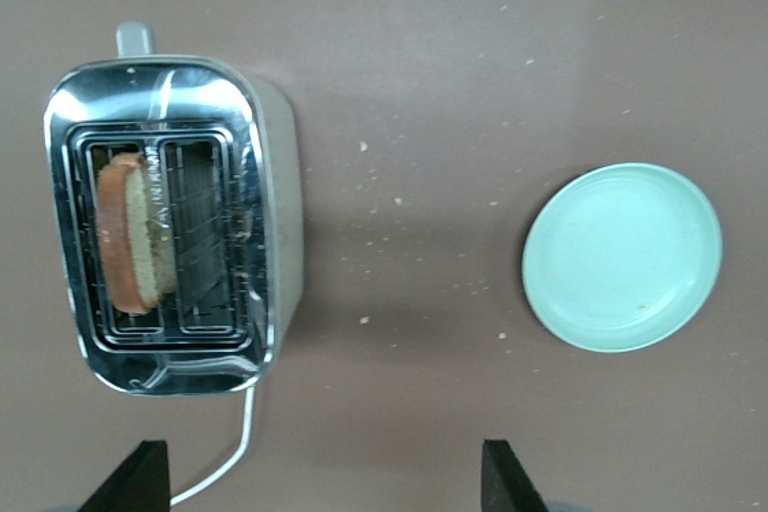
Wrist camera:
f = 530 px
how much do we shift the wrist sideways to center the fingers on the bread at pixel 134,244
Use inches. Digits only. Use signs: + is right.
-5.2
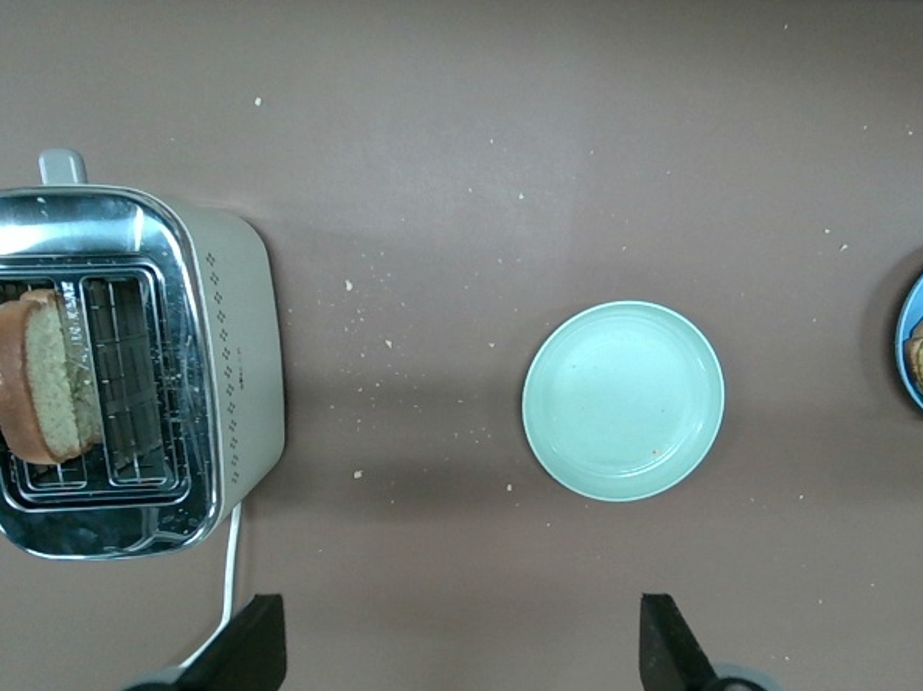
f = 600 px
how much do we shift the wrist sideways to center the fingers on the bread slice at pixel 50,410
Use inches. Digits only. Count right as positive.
-10.2
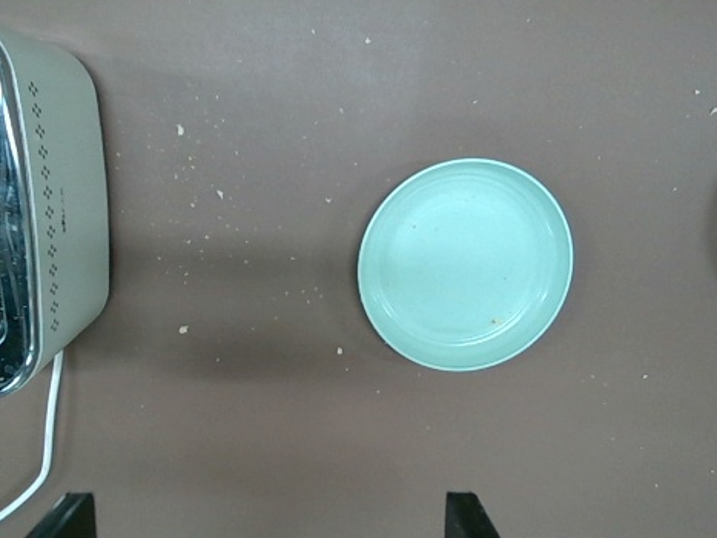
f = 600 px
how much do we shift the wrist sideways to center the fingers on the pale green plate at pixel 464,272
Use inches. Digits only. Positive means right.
+6.1
